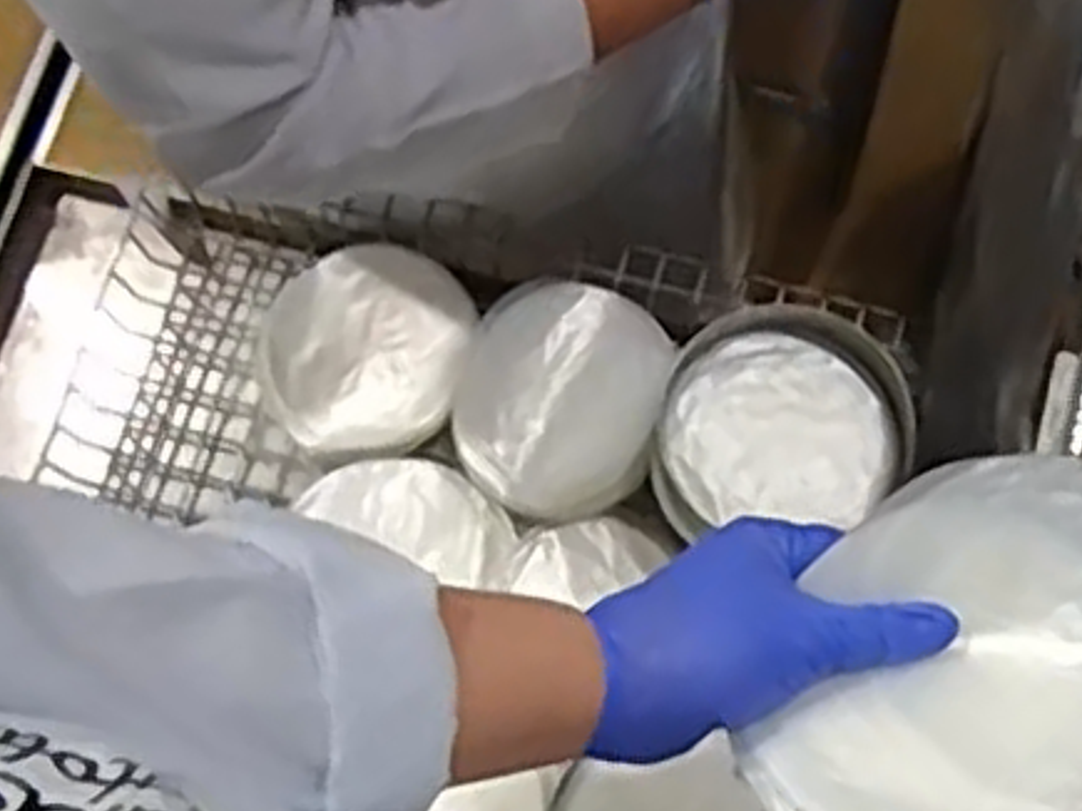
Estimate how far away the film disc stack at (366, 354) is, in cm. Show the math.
Endpoints: (257, 342), (469, 342)
Actual size ≈ 13.4 cm
Size in the image = 469 - 257 = 212 px
Focal length ≈ 1520 px
Distance = focal length * actual size / size in the image = 1520 * 13.4 / 212 = 96.1 cm
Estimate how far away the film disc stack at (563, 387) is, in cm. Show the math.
Endpoints: (559, 280), (559, 523)
Actual size ≈ 14.8 cm
Size in the image = 523 - 280 = 243 px
Distance = focal length * actual size / size in the image = 1520 * 14.8 / 243 = 92.6 cm
